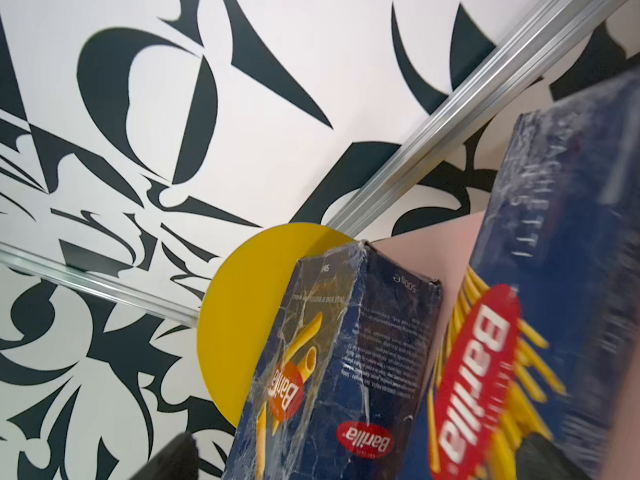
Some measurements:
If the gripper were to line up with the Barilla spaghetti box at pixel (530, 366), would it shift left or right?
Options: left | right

right

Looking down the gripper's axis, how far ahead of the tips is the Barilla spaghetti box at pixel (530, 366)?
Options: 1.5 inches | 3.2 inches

1.5 inches

